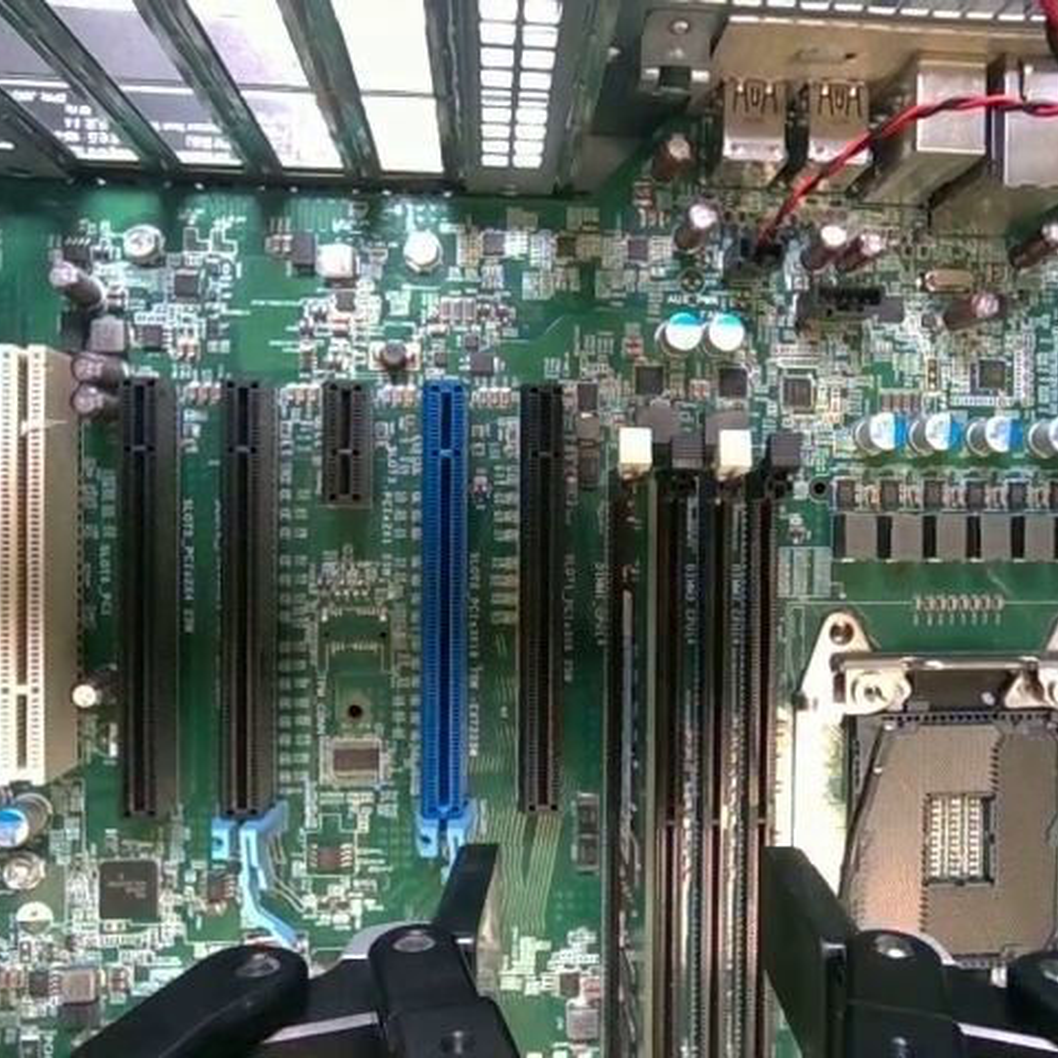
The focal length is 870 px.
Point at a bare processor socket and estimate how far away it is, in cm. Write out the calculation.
Location: (957, 825)
Edge pixels: (945, 653), (945, 946)
Span in pixels = 946 - 653 = 293 px
Real span ≈ 6.7 cm
Depth = focal length · real span / span in pixels = 870 · 6.7 / 293 = 19.9 cm
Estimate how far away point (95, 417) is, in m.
0.177
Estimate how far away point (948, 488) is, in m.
0.196
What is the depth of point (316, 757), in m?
0.186
